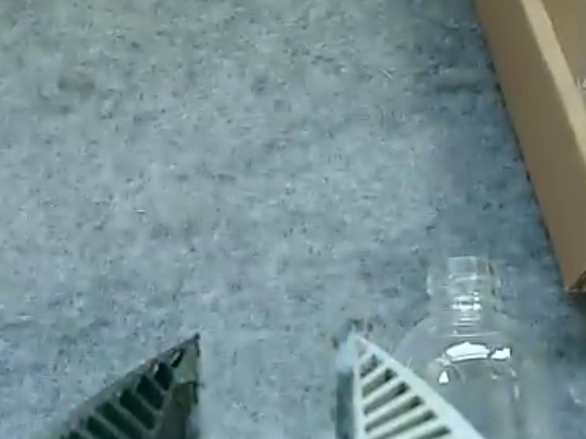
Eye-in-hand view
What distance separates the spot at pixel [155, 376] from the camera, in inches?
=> Approx. 4.7 inches
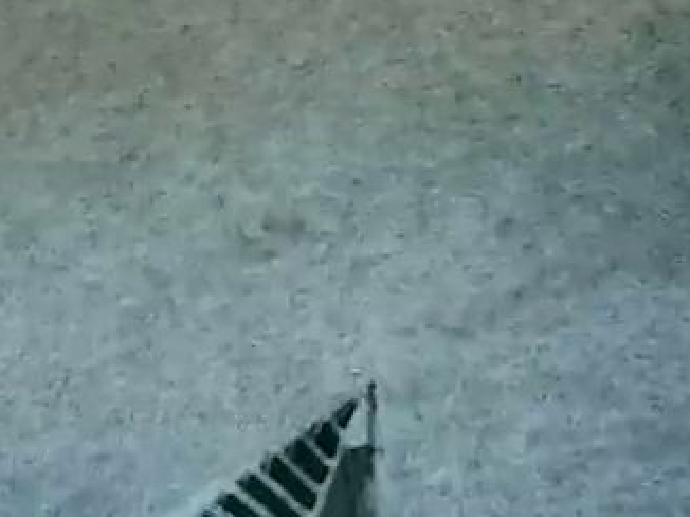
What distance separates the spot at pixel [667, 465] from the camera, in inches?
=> Approx. 8.8 inches
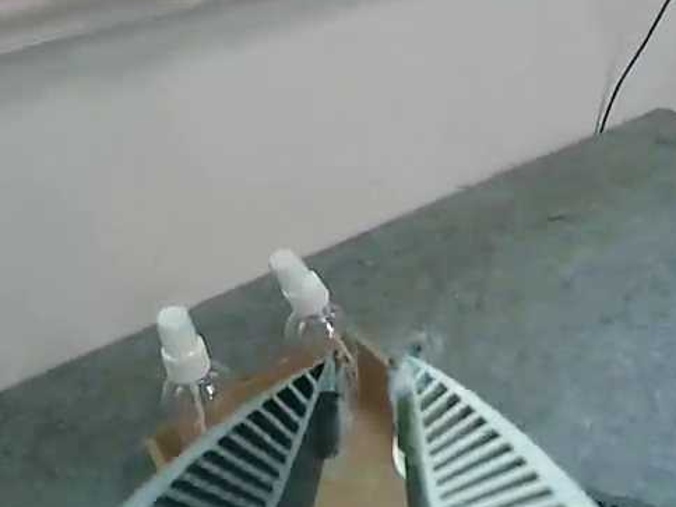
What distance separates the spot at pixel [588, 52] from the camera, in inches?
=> Approx. 25.9 inches
